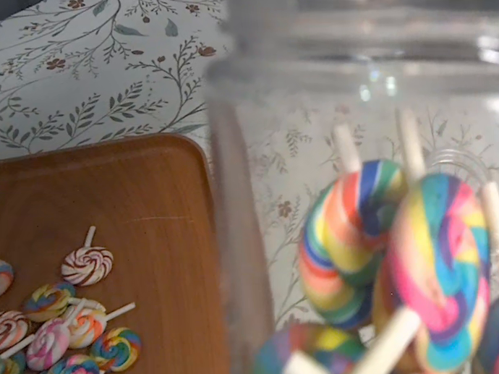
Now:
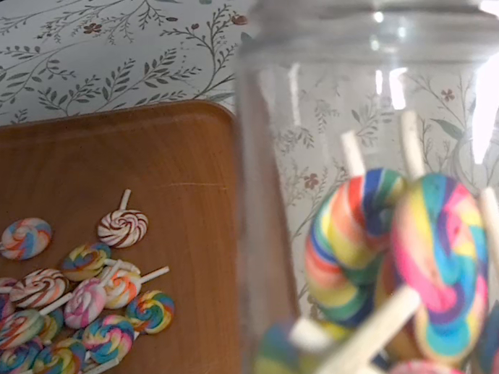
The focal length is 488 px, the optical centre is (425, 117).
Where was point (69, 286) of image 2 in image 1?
[31, 328]
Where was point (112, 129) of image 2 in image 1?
[76, 165]
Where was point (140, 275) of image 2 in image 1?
[105, 313]
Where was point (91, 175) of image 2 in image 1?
[54, 213]
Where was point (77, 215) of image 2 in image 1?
[40, 254]
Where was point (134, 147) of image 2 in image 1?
[99, 182]
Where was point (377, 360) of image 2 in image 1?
moved
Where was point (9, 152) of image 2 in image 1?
out of view
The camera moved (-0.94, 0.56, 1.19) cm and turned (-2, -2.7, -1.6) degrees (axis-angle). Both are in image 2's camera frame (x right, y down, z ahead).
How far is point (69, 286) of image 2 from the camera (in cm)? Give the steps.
In image 1: (31, 328)
Lens distortion: small, but non-square pixels can throw off triangulation
Depth by eye: about 29.5 cm
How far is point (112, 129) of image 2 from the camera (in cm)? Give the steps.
In image 1: (76, 165)
Lens distortion: small
Corrected for the turn = (76, 165) rotated by (2, 2.7, 1.6) degrees = (110, 138)
Disparity in y = 138 - 129 = 9 px, too small to triangulate
Depth by eye: about 37.4 cm
